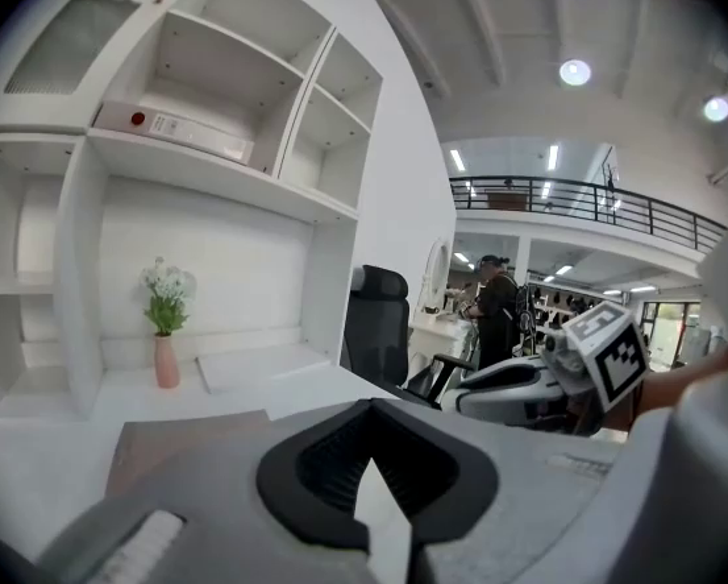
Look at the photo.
1. I'd like the distance from the camera to point (375, 252). I need it in m.
1.125 meters.
2. What's the camera's distance to point (378, 273)? I need it in m.
1.030 meters.
3. Which has the larger depth value, point (437, 226) or point (209, 348)?
Point (437, 226).
4. how far past point (385, 157) is point (537, 169), depth-wise
I need it in m.
2.423 meters.
5. Let me know the depth of point (456, 351). I need it in m.
1.465 meters.
6. Next, the distance between point (375, 252) and point (437, 226). I need it in m.
1.066 meters.
